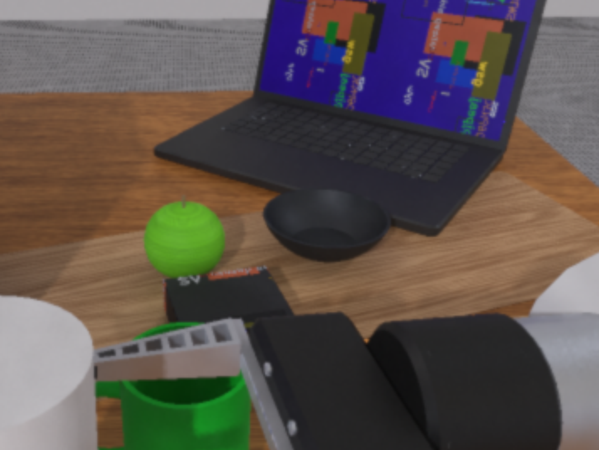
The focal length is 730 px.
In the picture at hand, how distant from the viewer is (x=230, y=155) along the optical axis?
803 millimetres

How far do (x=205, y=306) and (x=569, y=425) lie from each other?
11.70 inches

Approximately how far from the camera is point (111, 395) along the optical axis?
1.234ft

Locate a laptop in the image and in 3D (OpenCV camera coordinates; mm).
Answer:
[381,78], at (97, -178, 903)

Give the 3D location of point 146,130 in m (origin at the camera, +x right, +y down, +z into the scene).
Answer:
(-0.189, -0.118, 0.890)

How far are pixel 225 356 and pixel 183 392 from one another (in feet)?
0.455

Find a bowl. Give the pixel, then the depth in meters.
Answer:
(326, 224), 0.689 meters

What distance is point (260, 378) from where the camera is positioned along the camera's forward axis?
0.954 ft

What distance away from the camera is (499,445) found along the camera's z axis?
0.264 meters

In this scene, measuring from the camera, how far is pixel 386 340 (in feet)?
0.944

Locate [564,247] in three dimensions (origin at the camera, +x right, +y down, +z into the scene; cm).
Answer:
(23.4, 2.0, 69.0)

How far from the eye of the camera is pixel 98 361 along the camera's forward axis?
289mm

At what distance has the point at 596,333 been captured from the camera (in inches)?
11.64

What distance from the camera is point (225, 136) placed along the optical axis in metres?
0.849
